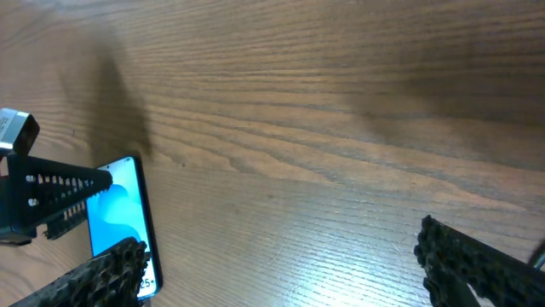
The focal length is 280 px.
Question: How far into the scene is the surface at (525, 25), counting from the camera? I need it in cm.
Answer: 16 centimetres.

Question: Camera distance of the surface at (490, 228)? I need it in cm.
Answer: I'd say 16 centimetres.

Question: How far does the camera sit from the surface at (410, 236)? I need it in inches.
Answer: Depth: 7 inches.

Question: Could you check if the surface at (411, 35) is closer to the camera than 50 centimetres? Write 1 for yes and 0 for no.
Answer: 1

